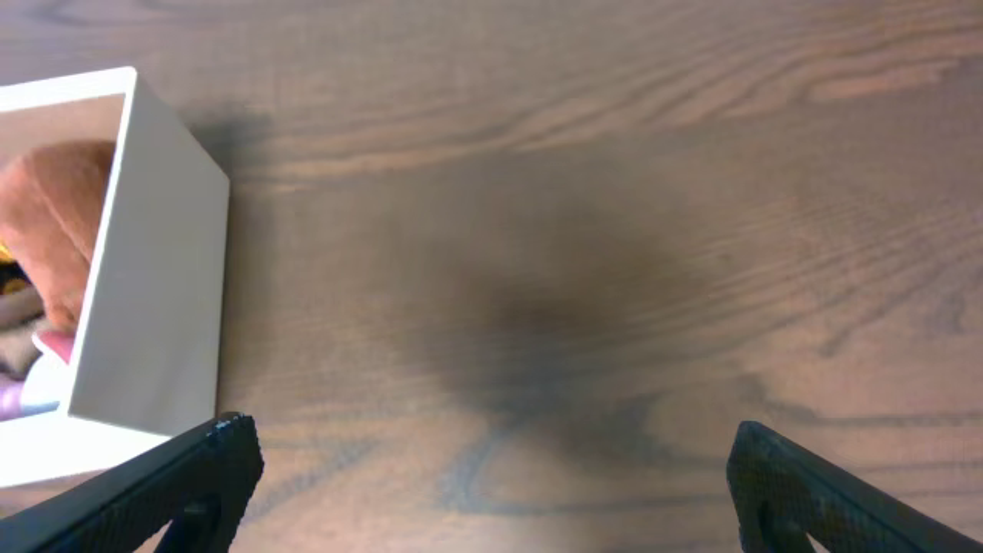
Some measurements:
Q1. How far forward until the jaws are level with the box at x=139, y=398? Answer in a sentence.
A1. Along the gripper's pointing direction, the box lies ahead of the fingertips by 10.4 cm.

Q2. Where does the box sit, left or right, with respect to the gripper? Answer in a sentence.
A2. The box is positioned to the gripper's left.

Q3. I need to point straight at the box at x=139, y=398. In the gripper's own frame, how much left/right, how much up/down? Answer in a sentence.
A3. The in-plane displacement from the gripper axis to the box at x=139, y=398 amounts to 15.5 cm to the left and 7.0 cm down.

